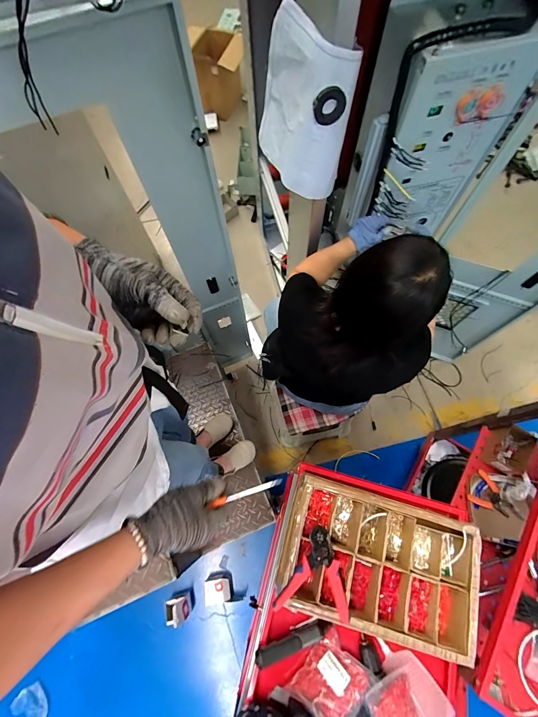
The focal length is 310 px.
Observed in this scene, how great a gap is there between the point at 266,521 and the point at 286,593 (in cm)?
54.5

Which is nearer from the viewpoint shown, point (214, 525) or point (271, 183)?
point (214, 525)

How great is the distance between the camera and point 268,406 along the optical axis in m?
1.765

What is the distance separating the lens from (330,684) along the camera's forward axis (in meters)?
0.641

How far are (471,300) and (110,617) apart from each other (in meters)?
2.143

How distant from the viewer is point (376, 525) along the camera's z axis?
0.726 meters

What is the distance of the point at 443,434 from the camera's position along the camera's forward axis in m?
1.452

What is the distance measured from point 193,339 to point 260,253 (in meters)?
0.888

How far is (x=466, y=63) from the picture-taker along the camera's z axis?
61.1cm

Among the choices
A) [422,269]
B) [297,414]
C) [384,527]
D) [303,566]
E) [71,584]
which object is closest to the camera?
[71,584]

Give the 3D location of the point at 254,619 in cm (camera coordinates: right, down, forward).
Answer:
(-6.0, 110.5, 132.2)

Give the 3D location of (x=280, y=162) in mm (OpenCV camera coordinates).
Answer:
(28, -484, 771)

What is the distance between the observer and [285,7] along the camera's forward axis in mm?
547

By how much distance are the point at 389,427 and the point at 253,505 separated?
0.924 meters

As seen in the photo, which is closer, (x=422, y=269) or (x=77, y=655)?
(x=422, y=269)

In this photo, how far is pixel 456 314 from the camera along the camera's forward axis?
1419mm

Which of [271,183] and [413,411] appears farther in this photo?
[413,411]

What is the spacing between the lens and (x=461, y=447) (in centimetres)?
149.6

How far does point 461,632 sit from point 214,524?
616mm

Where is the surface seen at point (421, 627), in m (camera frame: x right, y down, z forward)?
(0.308, 0.544, 0.634)

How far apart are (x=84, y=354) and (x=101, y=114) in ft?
5.147

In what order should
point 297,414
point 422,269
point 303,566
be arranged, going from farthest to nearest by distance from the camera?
point 297,414 > point 303,566 > point 422,269

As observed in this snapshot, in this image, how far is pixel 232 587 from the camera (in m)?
1.423
